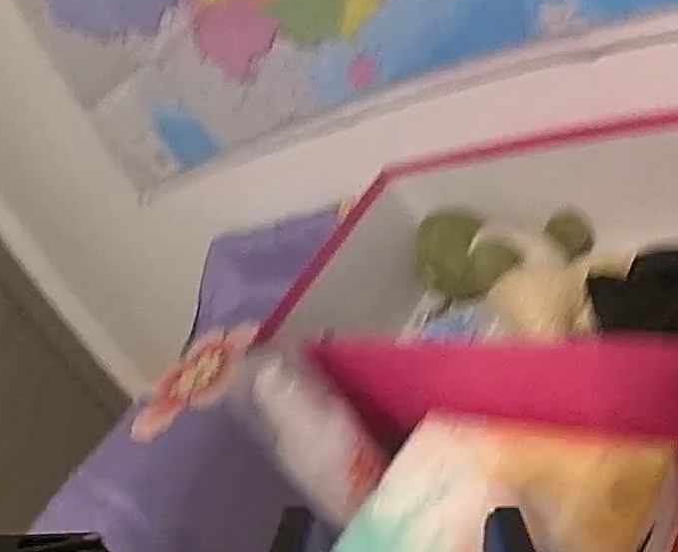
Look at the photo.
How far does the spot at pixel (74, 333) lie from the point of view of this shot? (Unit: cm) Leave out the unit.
151.5
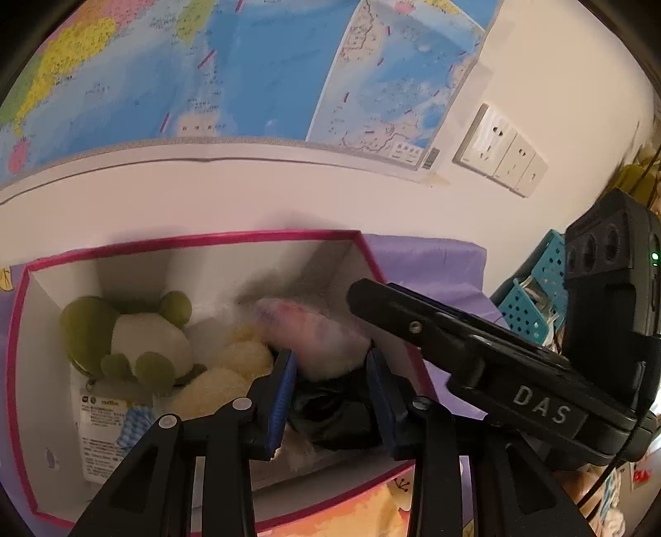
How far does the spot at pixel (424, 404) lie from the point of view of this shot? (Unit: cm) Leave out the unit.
7.7
